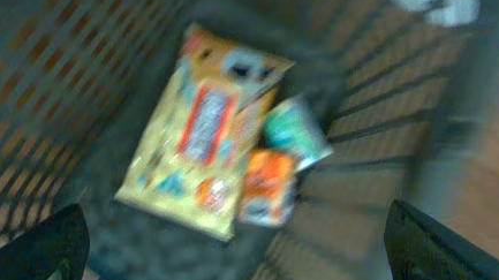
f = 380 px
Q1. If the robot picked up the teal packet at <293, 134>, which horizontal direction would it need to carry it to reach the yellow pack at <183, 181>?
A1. left

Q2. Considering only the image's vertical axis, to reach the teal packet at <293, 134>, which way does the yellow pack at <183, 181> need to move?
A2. up

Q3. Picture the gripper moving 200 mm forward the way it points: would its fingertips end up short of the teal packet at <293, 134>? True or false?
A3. true

